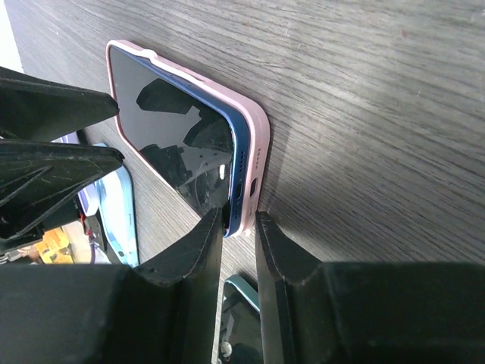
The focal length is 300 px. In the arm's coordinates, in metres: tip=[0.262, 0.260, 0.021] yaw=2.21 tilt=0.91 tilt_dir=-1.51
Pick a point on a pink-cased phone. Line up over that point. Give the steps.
Pink-cased phone: at (253, 113)
Where the gripper would land: (238, 217)
Gap right in the image ~ 0.007 m
Gap up in the image ~ 0.053 m
Image right, in the arm's axes = (cos(yaw), sin(yaw)) = (cos(2.21), sin(2.21)) = (-0.597, 0.803)
Image up, in the arm's axes = (-sin(yaw), cos(yaw)) = (-0.803, -0.597)
Move = gap right * image right + gap up * image up = 0.007 * (-0.597, 0.803) + 0.053 * (-0.803, -0.597) = (-0.047, -0.026) m
New position = tip + move = (0.262, 0.260) + (-0.047, -0.026) = (0.215, 0.234) m
Length of the move = sqrt((-0.047)**2 + (-0.026)**2) = 0.054 m
Lined up to begin with (within 0.02 m)? 0.054 >= 0.02, so no
